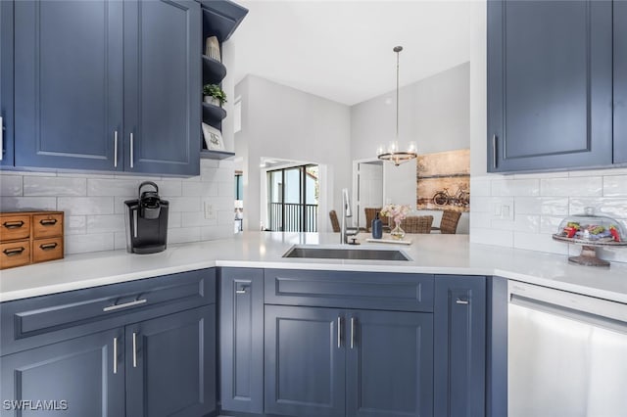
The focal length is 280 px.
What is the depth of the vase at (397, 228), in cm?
200.8
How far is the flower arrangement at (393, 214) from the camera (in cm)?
204.3
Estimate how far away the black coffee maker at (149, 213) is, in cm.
152.8
